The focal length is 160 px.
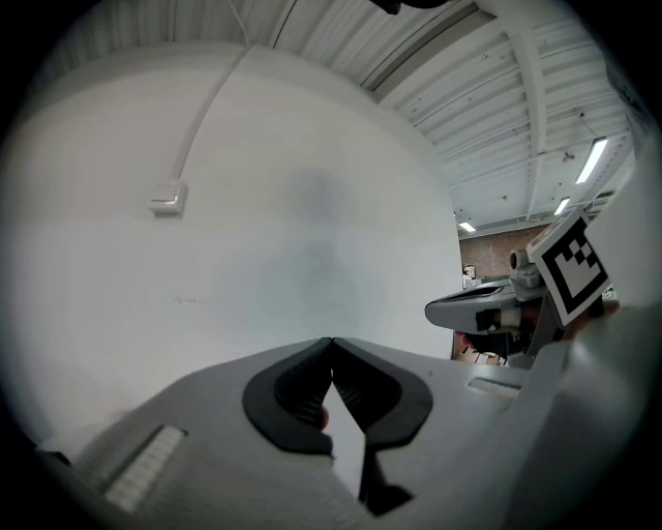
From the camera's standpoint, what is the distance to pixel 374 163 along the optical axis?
0.717m

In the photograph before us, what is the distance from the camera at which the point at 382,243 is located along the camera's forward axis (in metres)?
0.665

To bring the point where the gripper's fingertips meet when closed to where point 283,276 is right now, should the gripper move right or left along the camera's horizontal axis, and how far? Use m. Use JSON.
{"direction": "left", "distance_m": 0.143}

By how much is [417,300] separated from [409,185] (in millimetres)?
705

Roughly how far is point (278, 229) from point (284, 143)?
0.339m

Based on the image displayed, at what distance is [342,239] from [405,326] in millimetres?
542

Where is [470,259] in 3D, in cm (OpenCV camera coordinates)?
(506.5, -16.8, 456.5)

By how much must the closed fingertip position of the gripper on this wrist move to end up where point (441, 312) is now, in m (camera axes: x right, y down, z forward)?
(0.100, -0.006, 0.020)

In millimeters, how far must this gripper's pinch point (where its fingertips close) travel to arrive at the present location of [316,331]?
397

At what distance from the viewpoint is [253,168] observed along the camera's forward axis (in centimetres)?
41.5

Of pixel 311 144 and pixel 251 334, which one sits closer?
pixel 251 334

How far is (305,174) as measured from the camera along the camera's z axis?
0.505 metres

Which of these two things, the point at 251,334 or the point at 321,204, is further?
the point at 321,204

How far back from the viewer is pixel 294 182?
48.1cm

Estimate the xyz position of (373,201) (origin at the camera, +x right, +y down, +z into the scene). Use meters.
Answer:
(0.196, -0.286, 0.668)

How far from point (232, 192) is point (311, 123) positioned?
481 millimetres

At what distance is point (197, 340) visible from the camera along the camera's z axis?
0.301 m

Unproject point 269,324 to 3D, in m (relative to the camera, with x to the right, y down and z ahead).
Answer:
(-0.171, 0.170, 0.403)

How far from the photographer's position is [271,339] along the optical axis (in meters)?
0.399

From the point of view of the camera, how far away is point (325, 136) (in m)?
0.571

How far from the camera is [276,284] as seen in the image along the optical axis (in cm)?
42.6

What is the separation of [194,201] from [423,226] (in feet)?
3.674

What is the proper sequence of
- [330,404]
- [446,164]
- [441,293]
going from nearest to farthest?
[330,404] < [441,293] < [446,164]

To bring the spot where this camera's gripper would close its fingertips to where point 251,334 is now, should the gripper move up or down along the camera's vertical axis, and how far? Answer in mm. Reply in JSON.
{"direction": "down", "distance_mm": 139}

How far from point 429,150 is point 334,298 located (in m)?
1.849

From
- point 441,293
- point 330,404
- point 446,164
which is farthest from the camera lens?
point 446,164

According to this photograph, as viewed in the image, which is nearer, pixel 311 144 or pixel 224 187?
pixel 224 187
